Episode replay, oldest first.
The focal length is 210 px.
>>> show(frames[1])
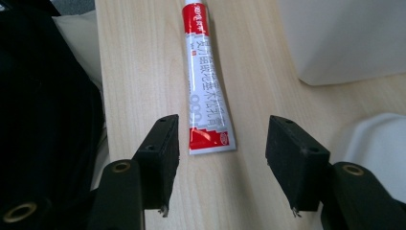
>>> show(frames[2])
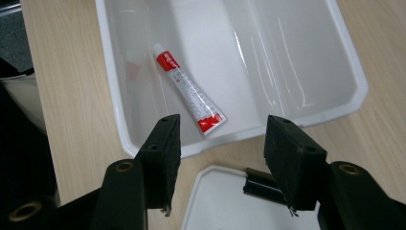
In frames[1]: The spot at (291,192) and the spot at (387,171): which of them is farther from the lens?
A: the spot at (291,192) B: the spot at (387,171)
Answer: B
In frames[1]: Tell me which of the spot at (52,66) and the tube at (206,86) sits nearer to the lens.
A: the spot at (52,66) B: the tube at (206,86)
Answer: B
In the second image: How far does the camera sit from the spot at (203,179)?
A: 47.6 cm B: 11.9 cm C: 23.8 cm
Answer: C
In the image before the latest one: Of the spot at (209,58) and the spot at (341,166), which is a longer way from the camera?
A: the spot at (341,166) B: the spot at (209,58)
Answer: B
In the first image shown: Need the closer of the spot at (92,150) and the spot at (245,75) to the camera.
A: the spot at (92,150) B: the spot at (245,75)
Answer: B
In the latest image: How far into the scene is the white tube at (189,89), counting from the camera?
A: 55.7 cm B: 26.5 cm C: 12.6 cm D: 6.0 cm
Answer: B
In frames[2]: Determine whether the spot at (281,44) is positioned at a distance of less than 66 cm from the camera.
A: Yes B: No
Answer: A
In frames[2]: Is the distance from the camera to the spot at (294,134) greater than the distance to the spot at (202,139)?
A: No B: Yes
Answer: A
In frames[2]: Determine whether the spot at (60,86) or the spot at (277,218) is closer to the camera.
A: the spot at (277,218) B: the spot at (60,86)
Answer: A
